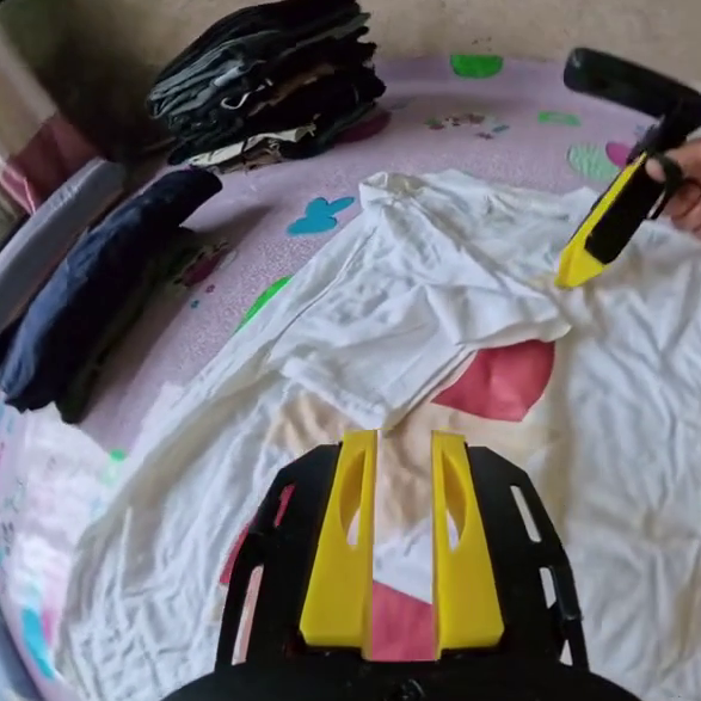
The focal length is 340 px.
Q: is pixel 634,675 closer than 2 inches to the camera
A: Nope.
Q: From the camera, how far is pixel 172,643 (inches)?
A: 6.7 inches.
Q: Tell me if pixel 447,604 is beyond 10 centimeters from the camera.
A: Nope.
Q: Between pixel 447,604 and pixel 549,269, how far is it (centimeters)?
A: 28.6 centimeters.
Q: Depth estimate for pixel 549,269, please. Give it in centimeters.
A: 25.9 centimeters.
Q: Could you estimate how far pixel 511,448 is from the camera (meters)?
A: 0.176 meters.
